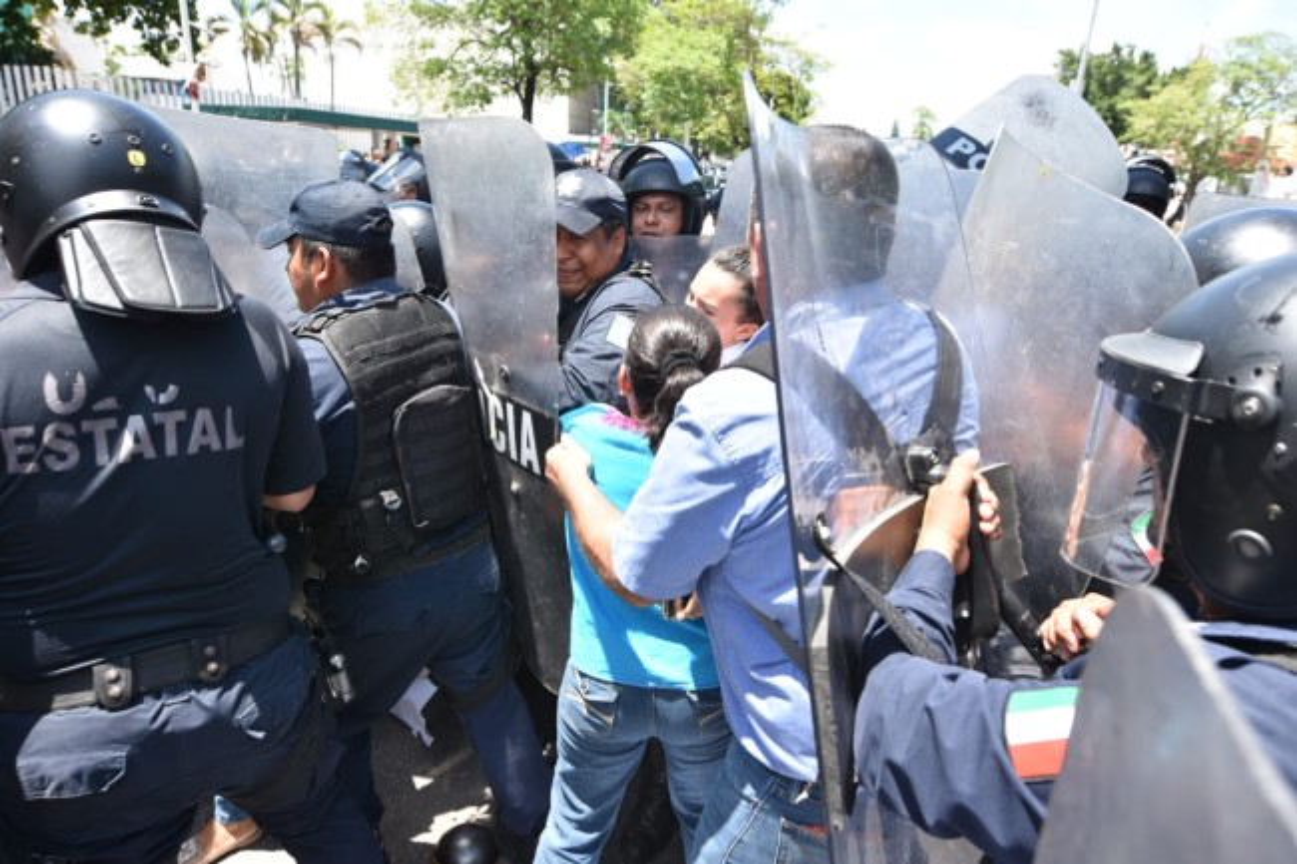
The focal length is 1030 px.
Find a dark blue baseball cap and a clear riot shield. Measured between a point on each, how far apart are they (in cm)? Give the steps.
Dark blue baseball cap: pixel (334, 216), depth ≈ 188.2 cm
Clear riot shield: pixel (511, 350), depth ≈ 182.5 cm
Difference in the image plane ≈ 41.5 cm
Depth difference = 188.2 − 182.5 = 5.7 cm
Distance = √(difference in the image plane² + depth difference²) = √(41.5² + 5.7²) = 41.9 cm
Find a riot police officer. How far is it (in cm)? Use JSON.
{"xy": [402, 499], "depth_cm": 182.8}
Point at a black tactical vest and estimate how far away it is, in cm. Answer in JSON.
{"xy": [400, 437], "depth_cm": 180.6}
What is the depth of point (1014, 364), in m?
1.48
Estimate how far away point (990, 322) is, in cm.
148.9
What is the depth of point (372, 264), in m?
1.93
